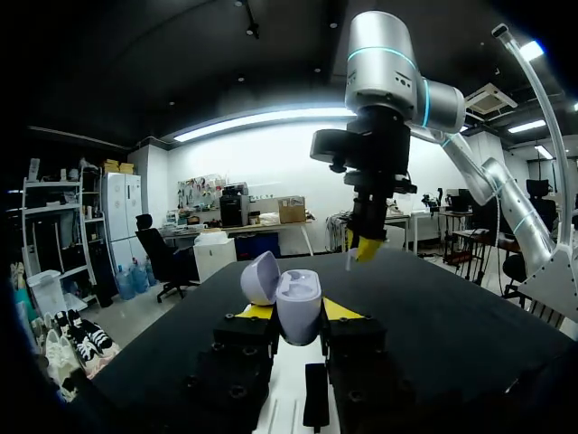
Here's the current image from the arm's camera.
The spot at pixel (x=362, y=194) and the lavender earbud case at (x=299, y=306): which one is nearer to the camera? The lavender earbud case at (x=299, y=306).
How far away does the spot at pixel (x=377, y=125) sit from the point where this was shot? 172 millimeters.
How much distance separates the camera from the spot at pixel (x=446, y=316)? 229 millimeters.
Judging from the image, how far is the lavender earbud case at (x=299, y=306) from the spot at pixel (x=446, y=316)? 295 millimeters.
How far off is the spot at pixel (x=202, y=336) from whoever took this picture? 252 millimeters.
